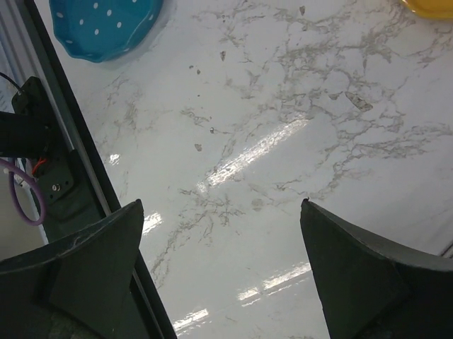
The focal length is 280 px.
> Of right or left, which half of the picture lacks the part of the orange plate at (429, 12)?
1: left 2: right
1
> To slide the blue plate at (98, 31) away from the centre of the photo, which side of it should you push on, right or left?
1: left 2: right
2
